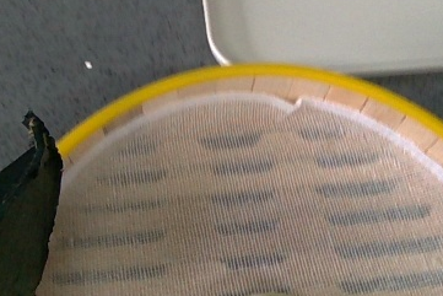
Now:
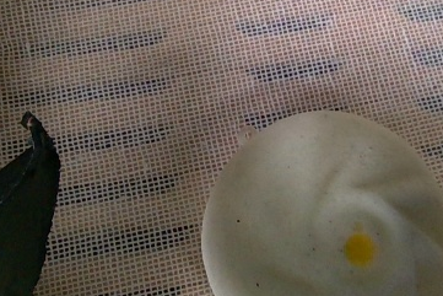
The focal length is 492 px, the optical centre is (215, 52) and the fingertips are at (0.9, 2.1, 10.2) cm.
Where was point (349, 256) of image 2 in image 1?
out of view
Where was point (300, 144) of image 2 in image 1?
out of view
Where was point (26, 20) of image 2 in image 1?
[72, 221]
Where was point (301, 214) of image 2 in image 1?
out of view
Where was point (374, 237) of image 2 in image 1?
out of view
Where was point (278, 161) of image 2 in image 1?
out of view
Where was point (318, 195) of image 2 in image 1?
out of view
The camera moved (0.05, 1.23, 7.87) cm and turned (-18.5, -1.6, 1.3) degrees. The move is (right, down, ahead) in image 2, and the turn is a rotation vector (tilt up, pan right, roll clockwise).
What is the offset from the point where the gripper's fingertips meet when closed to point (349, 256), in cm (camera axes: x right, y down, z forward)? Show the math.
Same point in image 1: out of view, so can't triangulate
Depth by eye ≈ 9.1 cm
Right of the camera = (x - centre x) · depth / focal length = (349 - 215) · 9.1 / 492 = 2.5 cm
Down from the camera = (y - centre y) · depth / focal length = (256 - 52) · 9.1 / 492 = 3.8 cm
From the fingertips = (right, down, depth) - fingertips = (2.5, 3.8, 9.1) - (0.9, 2.1, 10.2) = (1.6, 1.7, -1.1) cm
Is that point where the fingertips would close? yes
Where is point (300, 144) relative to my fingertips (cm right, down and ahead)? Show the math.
Same point in image 1: out of view, so can't triangulate
Depth by eye ≈ 10.3 cm
Right of the camera = (x - centre x) · depth / focal length = (300 - 215) · 10.3 / 492 = 1.8 cm
Down from the camera = (y - centre y) · depth / focal length = (144 - 52) · 10.3 / 492 = 1.9 cm
From the fingertips = (right, down, depth) - fingertips = (1.8, 1.9, 10.3) - (0.9, 2.1, 10.2) = (0.9, -0.2, 0.1) cm
Is that point where the fingertips would close? yes
